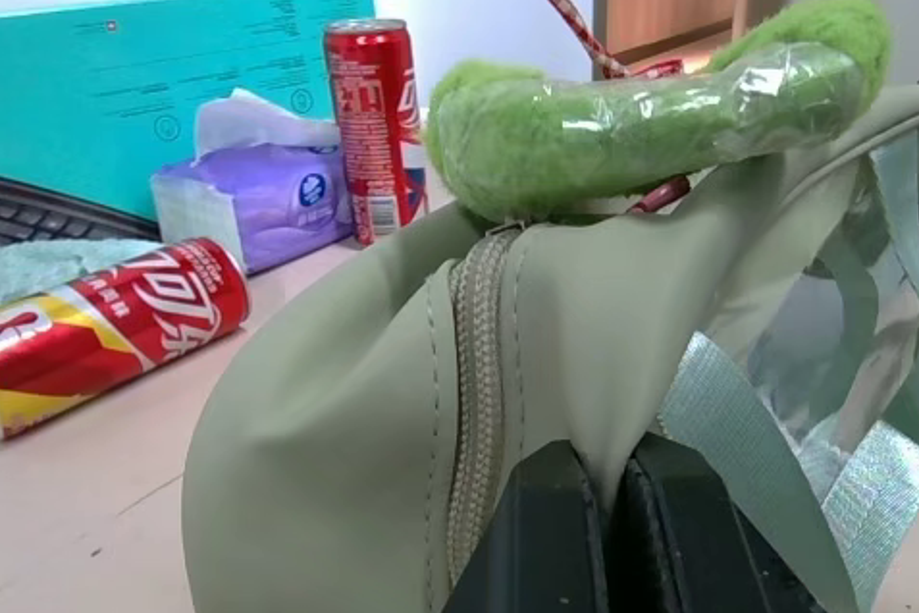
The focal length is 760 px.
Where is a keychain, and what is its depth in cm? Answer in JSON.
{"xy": [648, 124], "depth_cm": 11.1}
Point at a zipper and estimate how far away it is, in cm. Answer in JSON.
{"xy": [474, 399], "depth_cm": 11.2}
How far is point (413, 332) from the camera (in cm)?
11.6
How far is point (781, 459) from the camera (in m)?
0.12
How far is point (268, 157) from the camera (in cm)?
49.4
